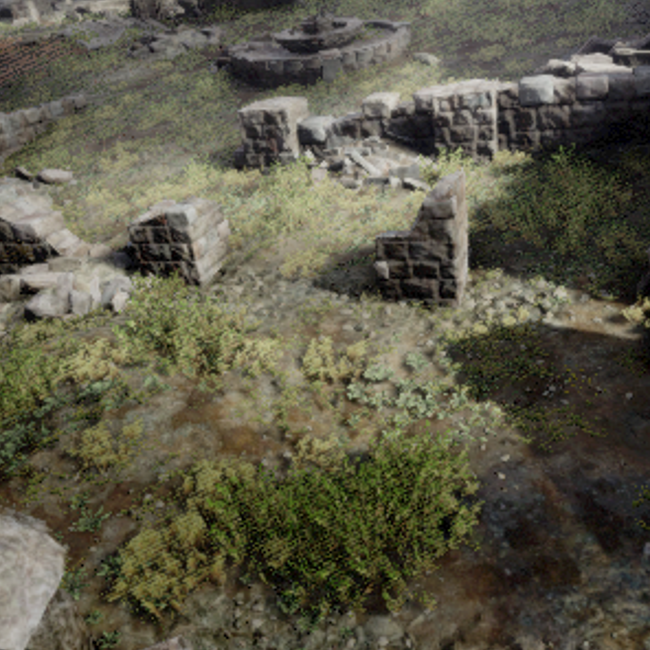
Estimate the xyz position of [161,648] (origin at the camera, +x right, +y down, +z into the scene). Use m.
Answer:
(-0.60, 1.18, 2.67)

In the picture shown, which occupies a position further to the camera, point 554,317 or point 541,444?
point 554,317

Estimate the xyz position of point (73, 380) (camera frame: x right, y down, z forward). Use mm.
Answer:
(-3525, 753, 9976)

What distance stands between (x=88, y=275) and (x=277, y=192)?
4.08m

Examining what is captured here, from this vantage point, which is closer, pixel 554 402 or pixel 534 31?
pixel 554 402

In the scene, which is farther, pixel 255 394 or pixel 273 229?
pixel 273 229

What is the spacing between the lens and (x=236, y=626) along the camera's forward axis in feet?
24.1

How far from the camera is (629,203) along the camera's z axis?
41.6ft

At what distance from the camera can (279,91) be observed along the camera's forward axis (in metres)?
21.4

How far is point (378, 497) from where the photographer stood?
26.8 ft

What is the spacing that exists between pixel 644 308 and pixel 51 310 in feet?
31.7

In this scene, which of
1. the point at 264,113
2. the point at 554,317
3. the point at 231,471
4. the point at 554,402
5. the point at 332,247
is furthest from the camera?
the point at 264,113

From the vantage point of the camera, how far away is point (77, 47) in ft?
106

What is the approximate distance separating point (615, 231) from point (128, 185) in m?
11.6

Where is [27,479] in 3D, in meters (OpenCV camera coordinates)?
(-3.61, 1.85, 8.71)

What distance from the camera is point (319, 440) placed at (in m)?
9.21

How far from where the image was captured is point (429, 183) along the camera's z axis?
1458 centimetres

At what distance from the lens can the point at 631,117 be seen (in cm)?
1394

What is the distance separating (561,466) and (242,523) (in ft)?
12.5

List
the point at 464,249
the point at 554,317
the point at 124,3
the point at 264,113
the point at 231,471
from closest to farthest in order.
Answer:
the point at 231,471 < the point at 554,317 < the point at 464,249 < the point at 264,113 < the point at 124,3

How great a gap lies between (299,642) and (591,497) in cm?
357

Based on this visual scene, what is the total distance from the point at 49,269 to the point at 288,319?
503 cm

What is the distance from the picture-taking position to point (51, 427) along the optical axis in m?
8.81
